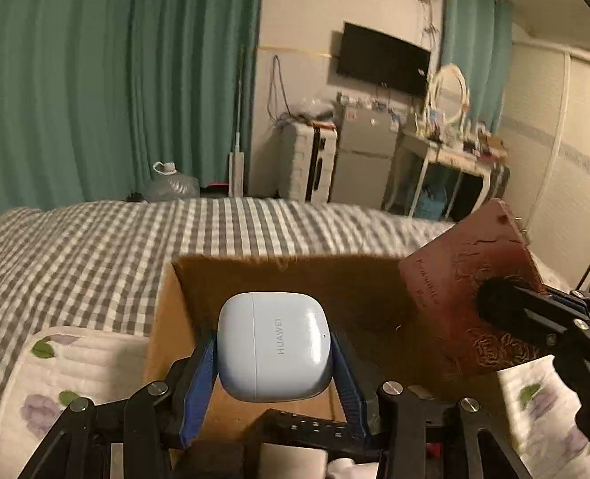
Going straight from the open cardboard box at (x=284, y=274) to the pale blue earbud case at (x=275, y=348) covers 9.6 cm.
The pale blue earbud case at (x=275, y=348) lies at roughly 9.5 cm from the camera.
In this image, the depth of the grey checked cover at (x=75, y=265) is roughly 25.5 cm.
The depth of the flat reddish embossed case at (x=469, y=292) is 10.1 cm.
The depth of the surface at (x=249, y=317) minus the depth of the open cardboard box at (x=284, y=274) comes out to -8.6 cm.
